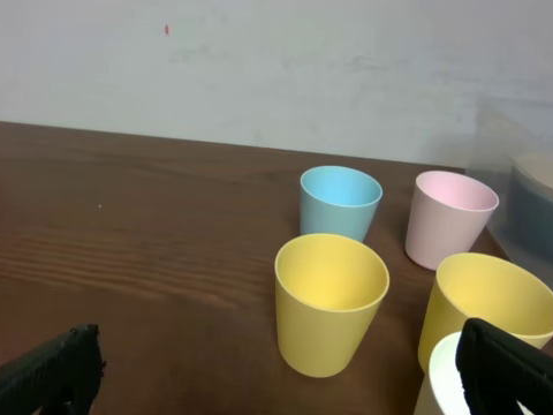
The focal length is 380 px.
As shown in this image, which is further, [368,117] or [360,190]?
[368,117]

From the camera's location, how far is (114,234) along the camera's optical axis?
1.274 ft

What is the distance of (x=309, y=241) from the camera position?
27.6 cm

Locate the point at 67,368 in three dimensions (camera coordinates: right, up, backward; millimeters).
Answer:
(-45, -35, -79)

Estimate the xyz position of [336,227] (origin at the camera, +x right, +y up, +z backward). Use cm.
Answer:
(5.4, -1.8, -33.5)

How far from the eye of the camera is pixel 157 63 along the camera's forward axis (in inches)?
21.39

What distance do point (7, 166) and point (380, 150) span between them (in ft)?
1.743

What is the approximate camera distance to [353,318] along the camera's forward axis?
0.735ft

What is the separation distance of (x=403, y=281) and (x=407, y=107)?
0.958 feet

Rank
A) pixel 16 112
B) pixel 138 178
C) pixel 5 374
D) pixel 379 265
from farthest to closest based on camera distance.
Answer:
pixel 16 112 > pixel 138 178 > pixel 379 265 > pixel 5 374

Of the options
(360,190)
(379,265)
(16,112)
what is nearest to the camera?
(379,265)

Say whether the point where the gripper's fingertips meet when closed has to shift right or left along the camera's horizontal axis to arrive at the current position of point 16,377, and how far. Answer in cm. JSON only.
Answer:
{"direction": "left", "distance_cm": 4.4}

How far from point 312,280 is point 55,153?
0.440m

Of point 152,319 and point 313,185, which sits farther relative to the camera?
point 313,185

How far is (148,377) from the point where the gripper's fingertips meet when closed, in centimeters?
20.3

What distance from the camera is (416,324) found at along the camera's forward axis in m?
0.323

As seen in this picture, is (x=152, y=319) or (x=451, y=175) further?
(x=451, y=175)

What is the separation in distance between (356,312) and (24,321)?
0.254 meters

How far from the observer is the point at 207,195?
0.470 meters

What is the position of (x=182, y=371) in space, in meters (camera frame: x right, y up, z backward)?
(-0.067, -0.117, -0.265)

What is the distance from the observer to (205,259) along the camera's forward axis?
368 mm

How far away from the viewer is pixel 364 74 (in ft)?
1.733

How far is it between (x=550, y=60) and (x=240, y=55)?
1.373 feet

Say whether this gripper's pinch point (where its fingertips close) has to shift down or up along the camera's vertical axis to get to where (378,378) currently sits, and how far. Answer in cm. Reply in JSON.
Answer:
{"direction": "down", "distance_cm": 9.2}

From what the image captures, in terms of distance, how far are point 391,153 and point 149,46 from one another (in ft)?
1.299

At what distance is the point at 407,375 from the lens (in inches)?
11.01

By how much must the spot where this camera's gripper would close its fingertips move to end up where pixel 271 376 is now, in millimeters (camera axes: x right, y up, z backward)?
(-2, -87, -173)
